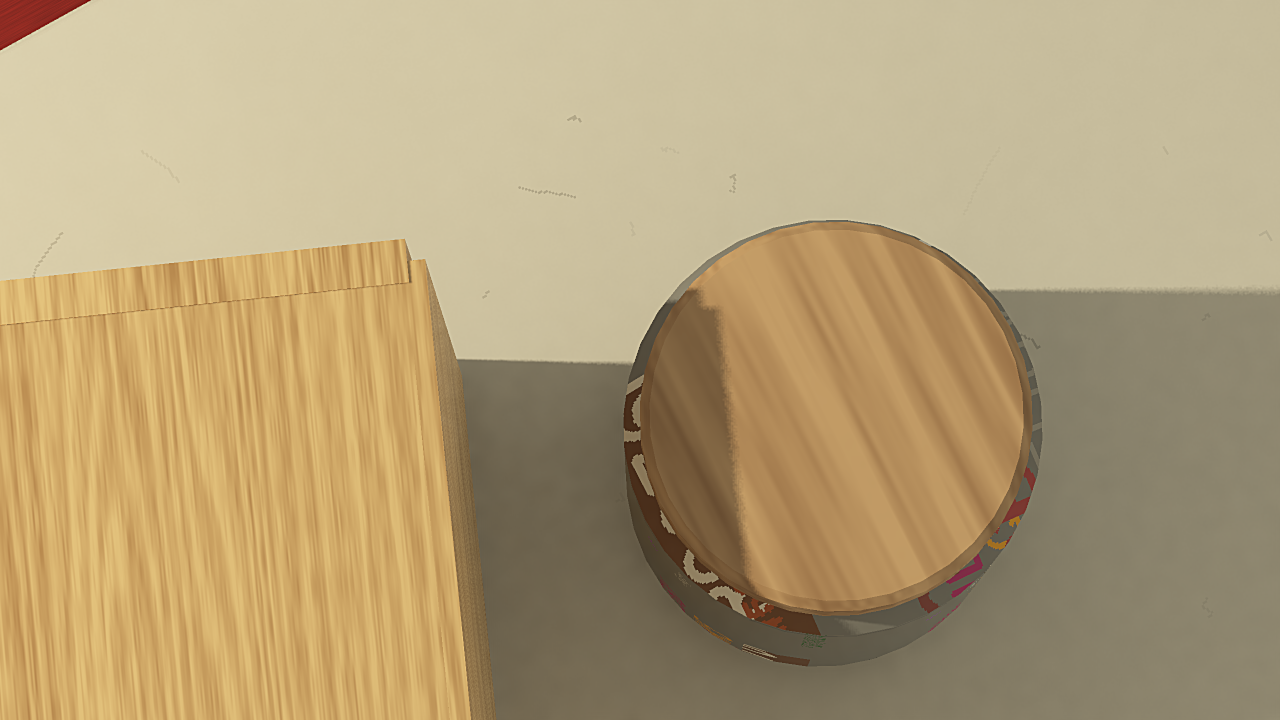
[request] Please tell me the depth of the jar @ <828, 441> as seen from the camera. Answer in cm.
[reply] 93.3 cm
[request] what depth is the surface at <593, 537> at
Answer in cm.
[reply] 104.6 cm
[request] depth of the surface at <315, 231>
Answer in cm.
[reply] 105.6 cm
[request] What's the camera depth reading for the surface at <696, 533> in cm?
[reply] 93.0 cm
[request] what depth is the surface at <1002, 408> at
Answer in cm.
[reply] 93.4 cm
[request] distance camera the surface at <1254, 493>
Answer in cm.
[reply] 104.7 cm
